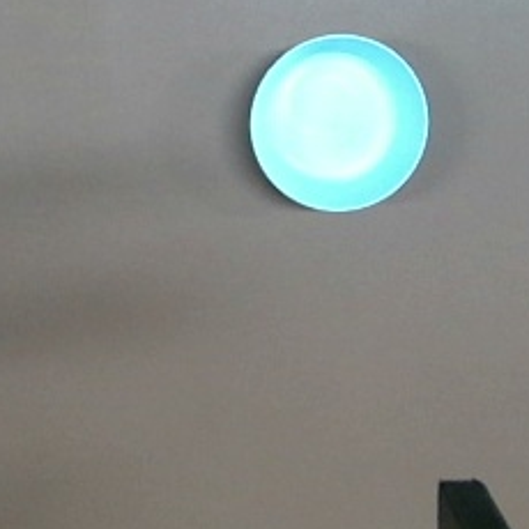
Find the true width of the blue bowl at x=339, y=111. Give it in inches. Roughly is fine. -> 5
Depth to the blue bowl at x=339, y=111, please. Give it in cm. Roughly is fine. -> 62
